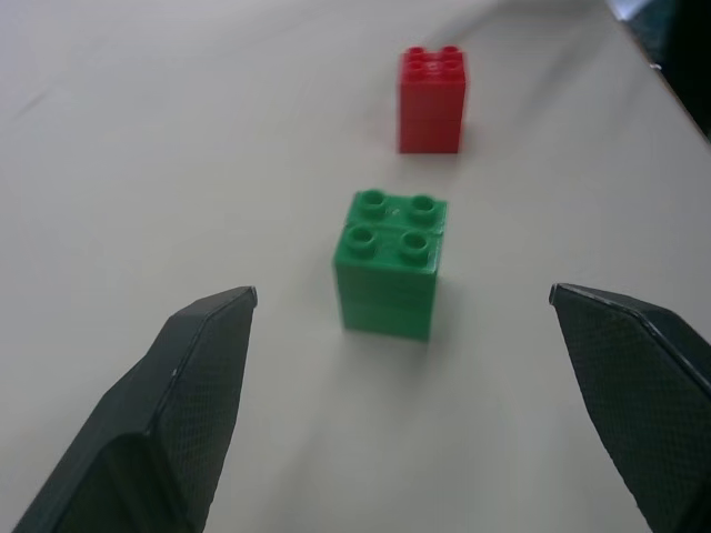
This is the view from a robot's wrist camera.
1. width of the red cube at pixel (432, 98) in centimetres? Format: JSON
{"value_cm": 2.9}
2. For this image, determine the depth of the green cube at pixel (391, 261). Use centimetres. Format: JSON
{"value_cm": 13.0}
3. Determine whether the green cube at pixel (391, 261) is narrower than 1.5 centimetres. Format: JSON
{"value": false}
4. Checking: how far is the red cube at pixel (432, 98) from my camera right now in centimetres? Format: JSON
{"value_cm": 19.8}
5. Quick question, how long is the red cube at pixel (432, 98) in centimetres? Format: JSON
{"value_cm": 4.7}
